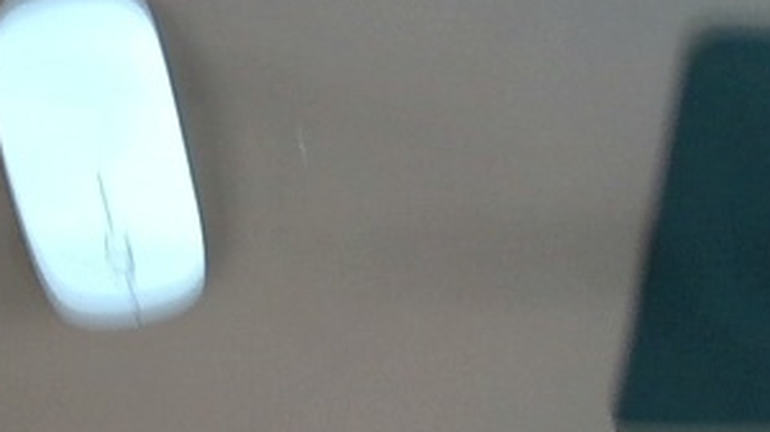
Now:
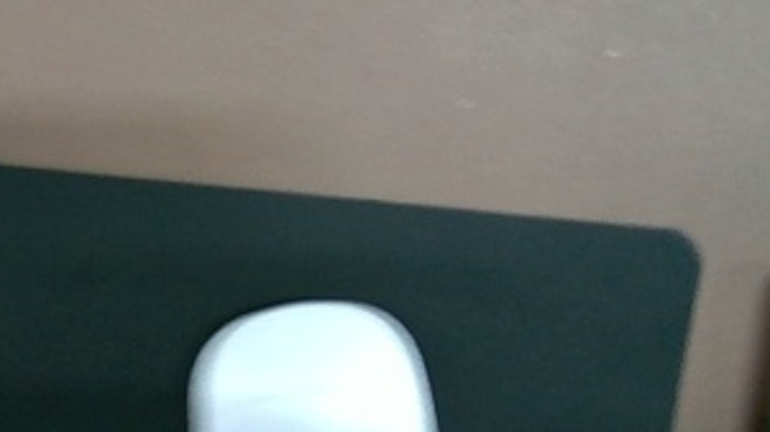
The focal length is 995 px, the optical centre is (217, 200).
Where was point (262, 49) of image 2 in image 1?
out of view
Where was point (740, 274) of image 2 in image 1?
out of view
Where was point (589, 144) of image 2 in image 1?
out of view
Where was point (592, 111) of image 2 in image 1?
out of view
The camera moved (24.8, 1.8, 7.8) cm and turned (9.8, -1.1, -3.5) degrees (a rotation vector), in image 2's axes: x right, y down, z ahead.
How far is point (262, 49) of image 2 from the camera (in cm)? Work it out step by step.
In image 1: out of view, so can't triangulate
Depth by eye ~ 25.2 cm
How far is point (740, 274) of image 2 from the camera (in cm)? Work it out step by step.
In image 1: out of view, so can't triangulate
Depth by eye ~ 26.4 cm
